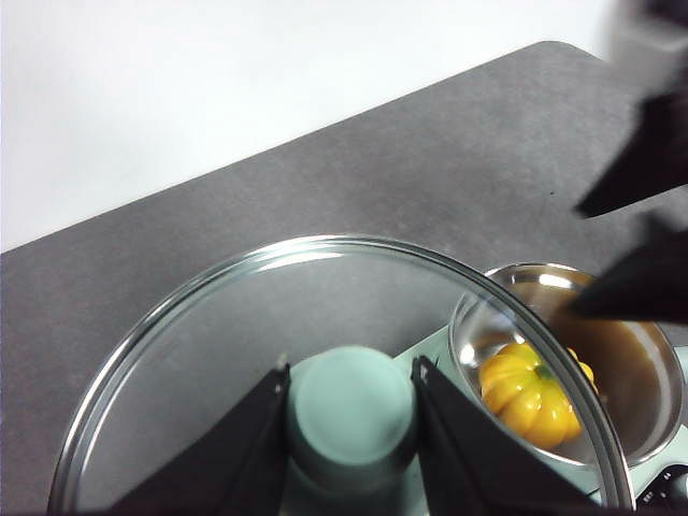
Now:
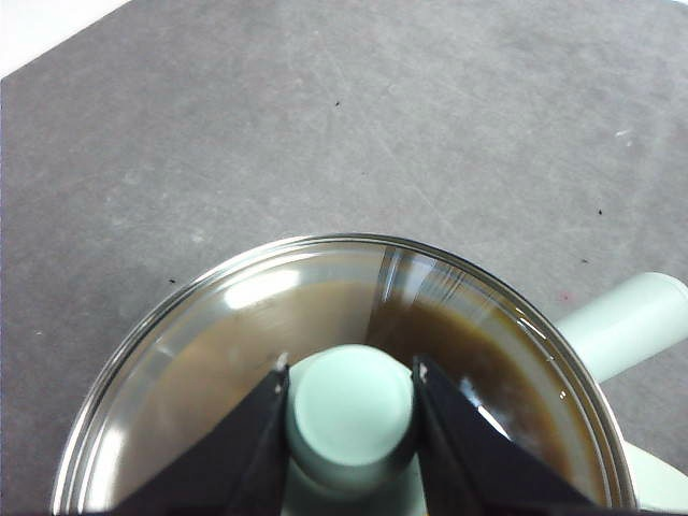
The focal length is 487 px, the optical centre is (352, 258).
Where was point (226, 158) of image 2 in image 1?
[471, 207]
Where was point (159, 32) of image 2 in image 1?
[440, 115]
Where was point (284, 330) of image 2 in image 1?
[542, 296]
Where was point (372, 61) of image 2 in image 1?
[583, 171]
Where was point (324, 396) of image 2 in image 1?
moved
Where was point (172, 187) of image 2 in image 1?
[436, 215]
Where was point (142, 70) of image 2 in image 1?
[426, 137]
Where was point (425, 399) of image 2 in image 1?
on the gripper
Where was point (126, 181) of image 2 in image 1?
[409, 203]
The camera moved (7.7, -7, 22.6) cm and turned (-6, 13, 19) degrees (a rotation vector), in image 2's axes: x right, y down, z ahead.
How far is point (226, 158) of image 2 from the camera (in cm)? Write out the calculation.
Match in image 1: (471, 207)
Lens distortion: small
With the camera's turn undone = (471, 207) rotated by (6, -13, -19) degrees = (330, 139)
Disparity in x = 330 - 226 = 104 px
Pixels from centre = 330 - 352 = -22 px
Depth = (focal length × move right - pixels from centre × move ahead) / disparity = (487 × 7.7 - (-22) × 22.6) / 104 = (3749.9 - (-497.2)) / 104 = 4247.1 / 104 = 40.8 cm
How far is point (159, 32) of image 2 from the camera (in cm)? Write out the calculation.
Match in image 1: (440, 115)
Lens distortion: small
With the camera's turn undone = (440, 115) rotated by (6, -13, -19) degrees = (270, 56)
Disparity in x = 270 - 159 = 111 px
Pixels from centre = 270 - 352 = -82 px
Depth = (focal length × move right - pixels from centre × move ahead) / disparity = (487 × 7.7 - (-82) × 22.6) / 111 = (3749.9 - (-1853.2)) / 111 = 5603.1 / 111 = 50.5 cm
